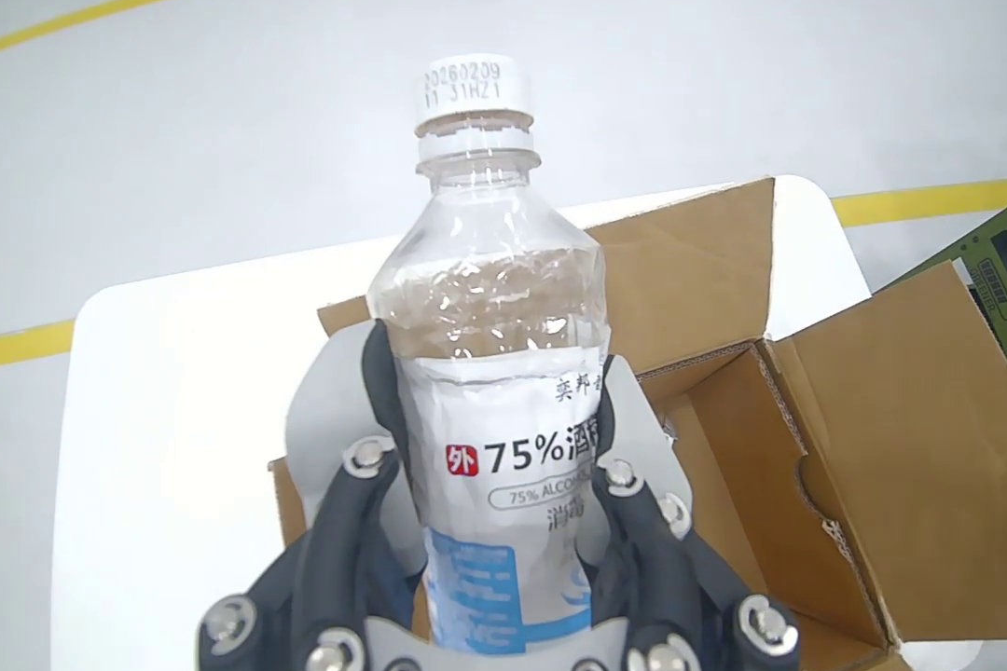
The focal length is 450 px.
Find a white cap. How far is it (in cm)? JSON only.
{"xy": [457, 84], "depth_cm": 9.9}
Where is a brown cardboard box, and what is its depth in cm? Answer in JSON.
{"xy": [867, 463], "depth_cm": 29.4}
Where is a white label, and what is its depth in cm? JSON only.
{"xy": [503, 432], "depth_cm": 10.4}
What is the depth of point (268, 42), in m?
1.372
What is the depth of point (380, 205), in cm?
121.6
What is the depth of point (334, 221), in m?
1.208
